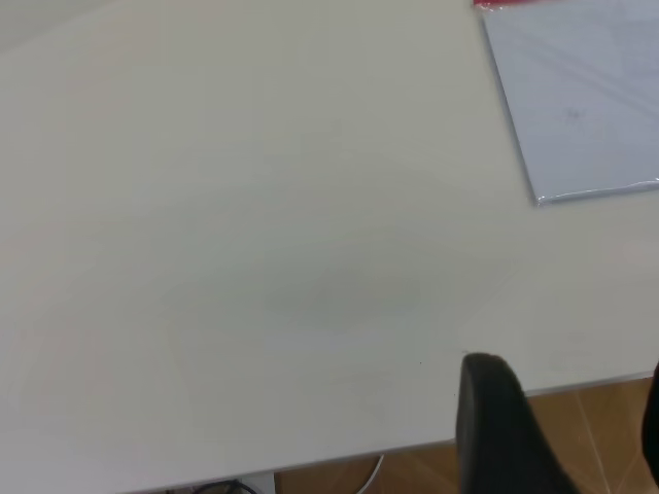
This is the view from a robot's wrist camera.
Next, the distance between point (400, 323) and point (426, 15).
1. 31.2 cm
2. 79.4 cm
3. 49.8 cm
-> 1
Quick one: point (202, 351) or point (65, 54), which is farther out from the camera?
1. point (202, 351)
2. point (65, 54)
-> 2
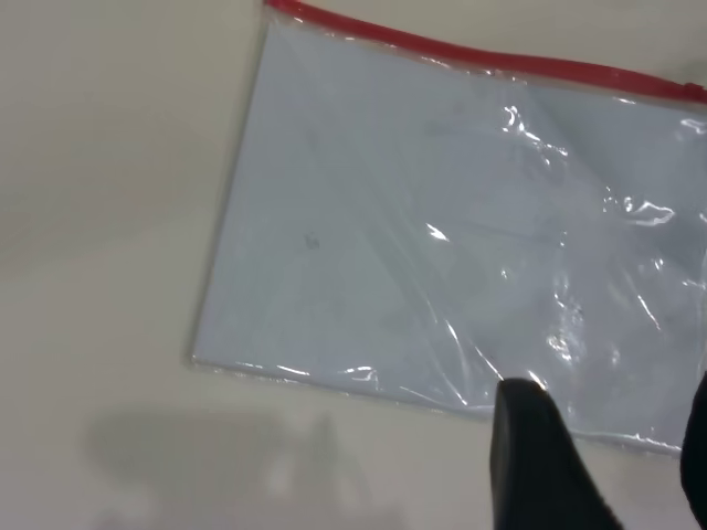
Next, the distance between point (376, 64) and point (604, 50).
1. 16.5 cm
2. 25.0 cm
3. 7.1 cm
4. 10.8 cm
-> 1
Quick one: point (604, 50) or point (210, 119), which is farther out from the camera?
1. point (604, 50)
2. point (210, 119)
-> 1
